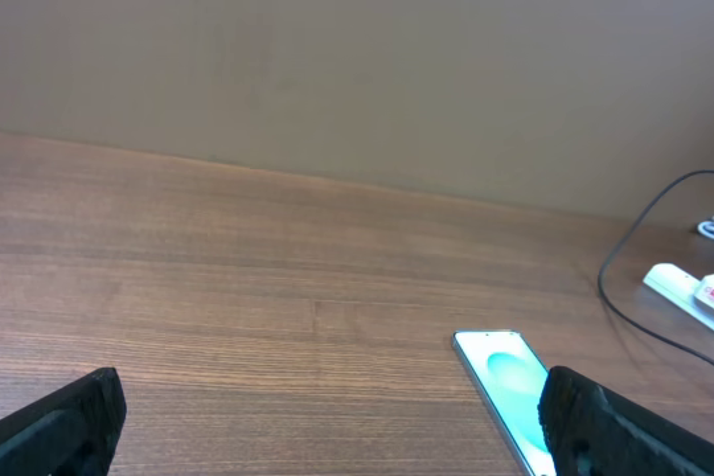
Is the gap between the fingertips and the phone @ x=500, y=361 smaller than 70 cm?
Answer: Yes
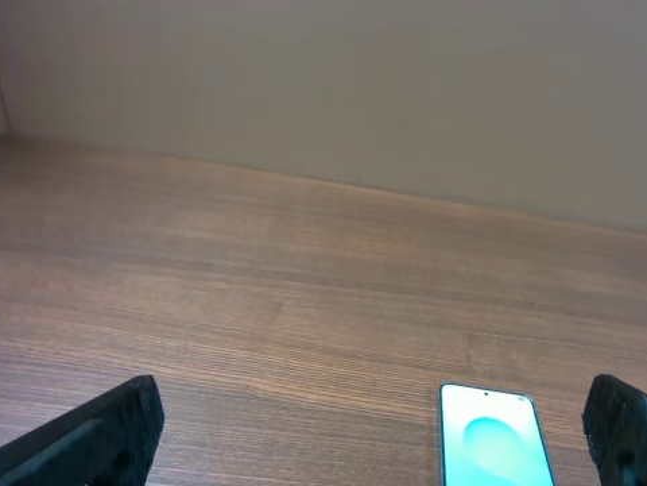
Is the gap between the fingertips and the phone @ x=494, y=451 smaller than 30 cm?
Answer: Yes
